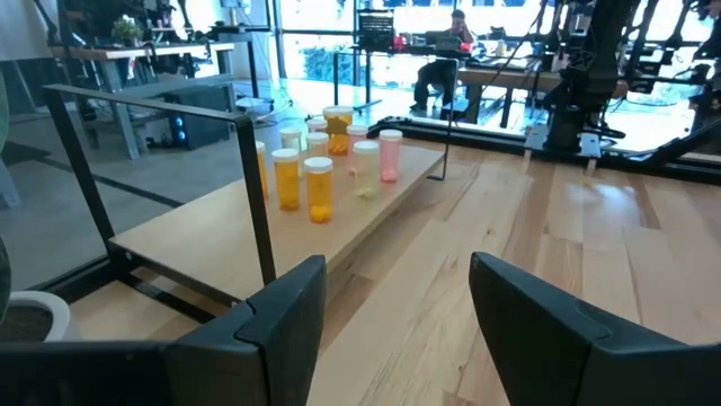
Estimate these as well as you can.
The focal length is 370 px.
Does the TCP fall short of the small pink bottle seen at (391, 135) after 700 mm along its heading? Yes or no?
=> No
